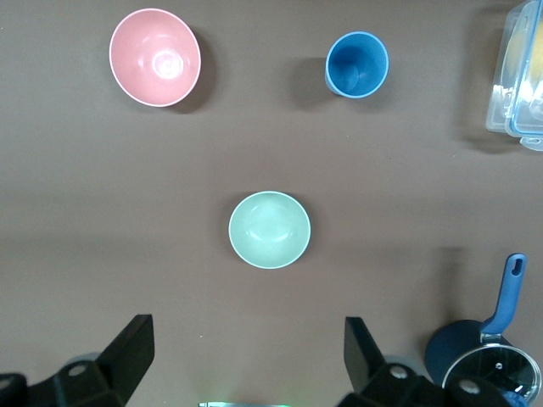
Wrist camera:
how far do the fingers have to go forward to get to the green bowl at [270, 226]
0.425 m.

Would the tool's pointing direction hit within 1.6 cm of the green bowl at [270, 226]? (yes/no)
No.

